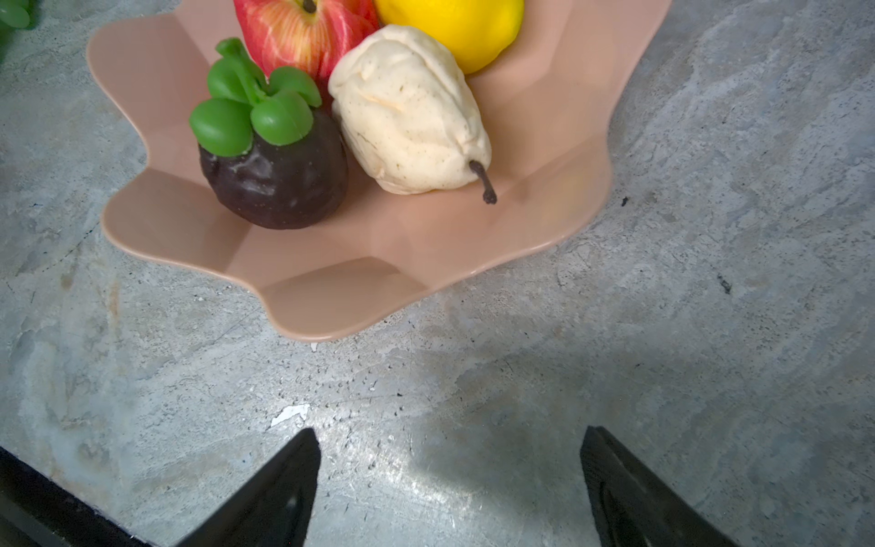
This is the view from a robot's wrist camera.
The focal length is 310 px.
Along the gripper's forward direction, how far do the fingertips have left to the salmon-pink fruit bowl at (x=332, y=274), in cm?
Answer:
5.6cm from the fingertips.
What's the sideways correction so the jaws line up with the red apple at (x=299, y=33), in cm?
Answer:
Close to 6.2cm left.
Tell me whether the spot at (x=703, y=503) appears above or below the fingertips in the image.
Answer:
The spot at (x=703, y=503) appears below the fingertips in the image.
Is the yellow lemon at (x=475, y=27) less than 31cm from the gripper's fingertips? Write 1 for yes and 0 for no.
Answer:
1
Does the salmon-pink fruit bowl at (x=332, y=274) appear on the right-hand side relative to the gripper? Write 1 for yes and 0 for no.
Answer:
0
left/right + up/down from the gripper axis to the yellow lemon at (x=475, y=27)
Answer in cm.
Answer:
Move the gripper 1.3cm right and 11.5cm up.
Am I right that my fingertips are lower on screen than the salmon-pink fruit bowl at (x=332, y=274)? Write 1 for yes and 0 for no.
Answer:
1.
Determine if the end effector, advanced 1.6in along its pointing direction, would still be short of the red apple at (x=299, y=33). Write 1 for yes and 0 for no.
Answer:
1
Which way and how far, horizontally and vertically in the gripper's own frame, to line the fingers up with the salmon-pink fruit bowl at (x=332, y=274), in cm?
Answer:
You'd move 4.8cm left and 2.6cm up.
